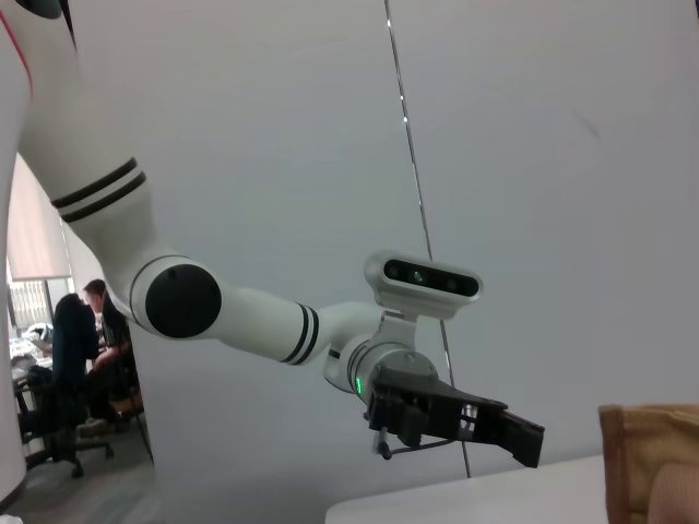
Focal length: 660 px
- Please compare pixel (640, 103) and pixel (167, 280) and say which is nearer to the camera.
- pixel (167, 280)
- What's the distance to pixel (125, 37) from the camera position? [meters]
- 0.836 metres
- If I'm looking through this camera, how far away is pixel (464, 364)? [meters]
- 0.898 metres
- Let me know the depth of pixel (261, 264). [meters]
- 0.865 metres
- From this vantage point, how far off is pixel (561, 273)? [meters]
- 0.895 metres
- Please tell me the depth of pixel (359, 292) as seen from the camera. [meters]
- 0.877 metres
